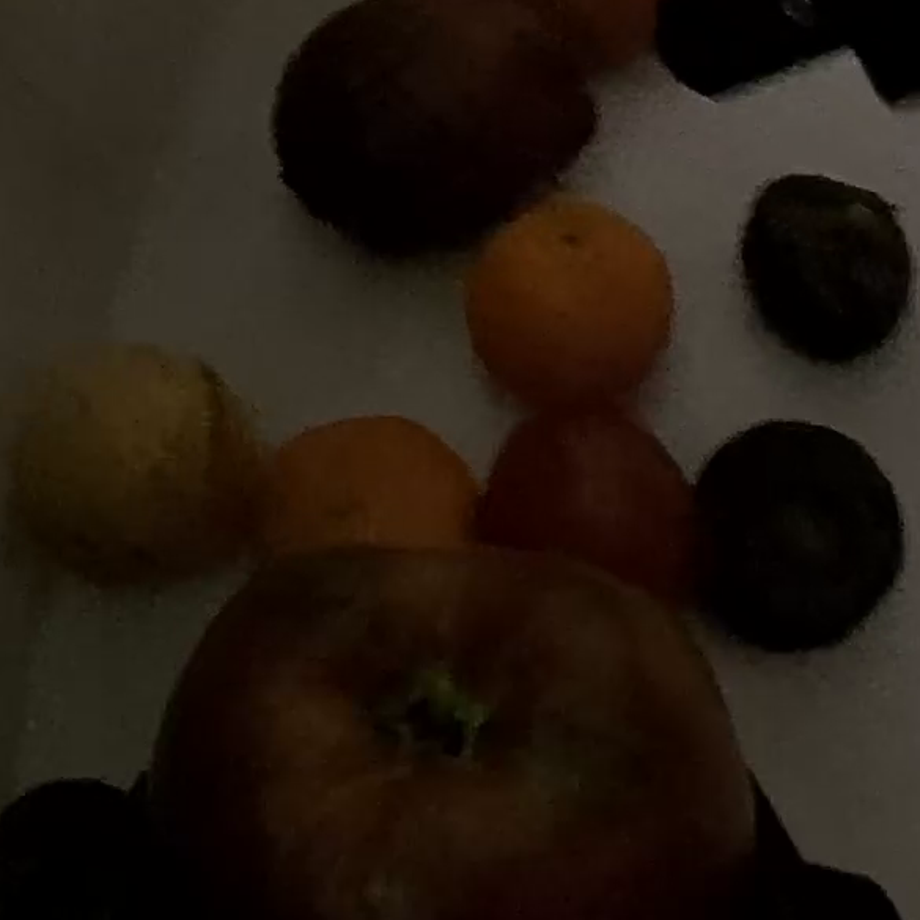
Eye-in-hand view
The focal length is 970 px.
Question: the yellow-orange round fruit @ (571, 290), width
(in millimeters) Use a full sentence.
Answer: In reality, the yellow-orange round fruit @ (571, 290) is 32 mm wide.

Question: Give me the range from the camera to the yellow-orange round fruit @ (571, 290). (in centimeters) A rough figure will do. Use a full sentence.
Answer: The range from the camera to the yellow-orange round fruit @ (571, 290) is 14 cm.

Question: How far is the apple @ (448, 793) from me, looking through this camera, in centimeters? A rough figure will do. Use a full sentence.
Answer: The camera sees the apple @ (448, 793) at a depth of 7 cm.

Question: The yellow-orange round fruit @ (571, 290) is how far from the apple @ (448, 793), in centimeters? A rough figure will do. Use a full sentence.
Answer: The apple @ (448, 793) and the yellow-orange round fruit @ (571, 290) sit about 9 cm from each other.

